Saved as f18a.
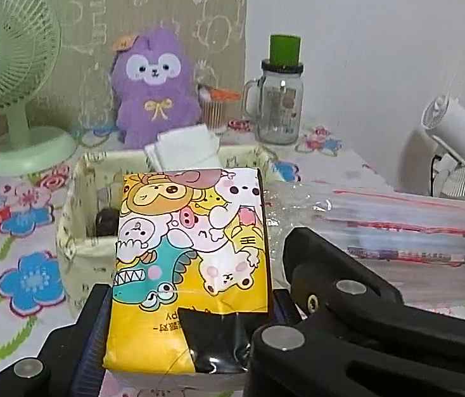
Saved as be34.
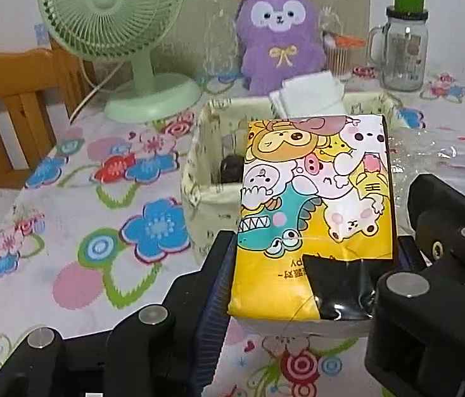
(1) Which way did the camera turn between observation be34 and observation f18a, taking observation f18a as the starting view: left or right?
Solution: left
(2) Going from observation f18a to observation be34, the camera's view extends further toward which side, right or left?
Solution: left
